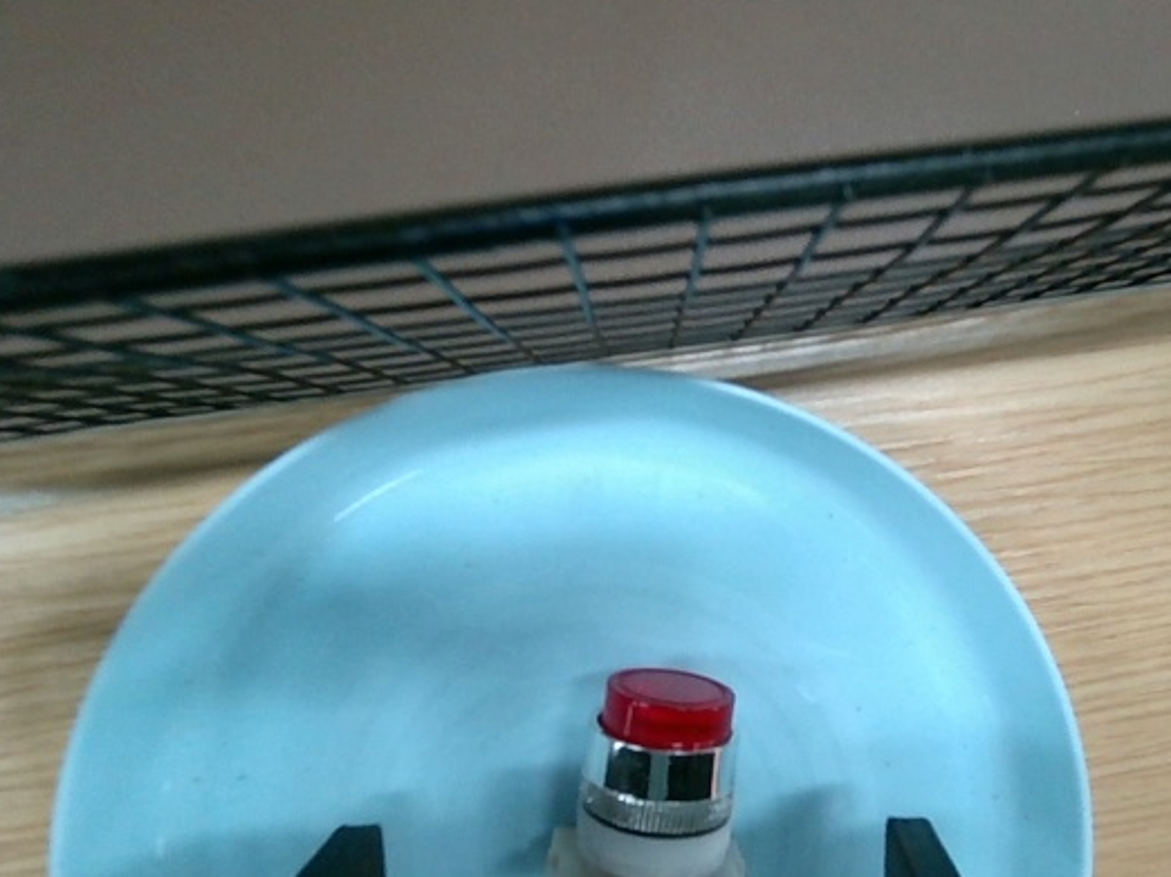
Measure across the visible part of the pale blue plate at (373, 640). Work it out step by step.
True size ~ 17.9 cm
Edges: (84, 704), (1068, 704)
Apparent size = 1068 - 84 = 984 px
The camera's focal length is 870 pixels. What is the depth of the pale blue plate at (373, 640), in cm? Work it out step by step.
Distance = focal length * true size / apparent size = 870 * 17.9 / 984 = 15.8 cm
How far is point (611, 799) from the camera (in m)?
0.151
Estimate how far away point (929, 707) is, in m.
0.174
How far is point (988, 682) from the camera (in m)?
0.172
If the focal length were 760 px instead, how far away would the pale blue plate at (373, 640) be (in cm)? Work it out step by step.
Distance = focal length * true size / apparent size = 760 * 17.9 / 984 = 13.8 cm
